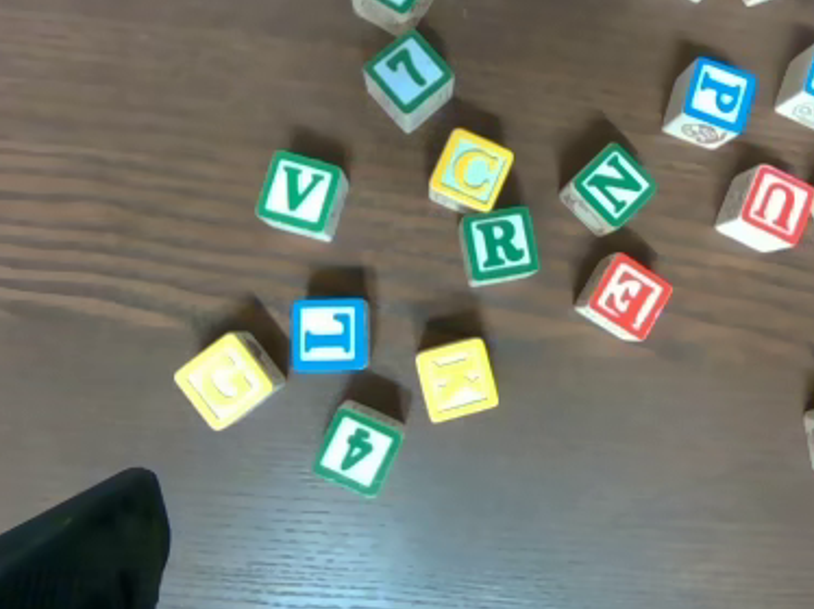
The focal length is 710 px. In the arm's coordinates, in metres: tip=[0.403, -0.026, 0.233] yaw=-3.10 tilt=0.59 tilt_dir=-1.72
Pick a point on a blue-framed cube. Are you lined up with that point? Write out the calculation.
Blue-framed cube: at (327, 318)
Going straight down, the gripper lands at: (436, 401)
Gap right in the picture ~ -0.047 m
Gap up in the picture ~ 0.034 m
Picture right, in the arm's axes = (cos(yaw), sin(yaw)) = (cos(-3.10), sin(-3.10)) = (-0.999, -0.042)
Picture up, in the arm's axes = (-sin(yaw), cos(yaw)) = (0.042, -0.999)
Move = gap right * picture right + gap up * picture up = -0.047 * (-0.999, -0.042) + 0.034 * (0.042, -0.999) = (0.048, -0.032) m
Target = tip + move = (0.403, -0.026) + (0.048, -0.032) = (0.451, -0.058) m
Distance to move = sqrt(0.048**2 + (-0.032)**2) = 0.058 m
Lined up (within 0.02 m)? 0.058 >= 0.02, so no
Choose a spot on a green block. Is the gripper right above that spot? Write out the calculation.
Green block: at (495, 231)
Going straight down, the gripper lands at: (436, 401)
Gap right in the picture ~ 0.024 m
Gap up in the picture ~ 0.074 m
Picture right, in the arm's axes = (cos(yaw), sin(yaw)) = (cos(-3.10), sin(-3.10)) = (-0.999, -0.042)
Picture up, in the arm's axes = (-sin(yaw), cos(yaw)) = (0.042, -0.999)
Move = gap right * picture right + gap up * picture up = 0.024 * (-0.999, -0.042) + 0.074 * (0.042, -0.999) = (-0.021, -0.075) m
Target = tip + move = (0.403, -0.026) + (-0.021, -0.075) = (0.382, -0.101) m
Distance to move = sqrt((-0.021)**2 + (-0.075)**2) = 0.078 m
Lined up (within 0.02 m)? 0.078 >= 0.02, so no
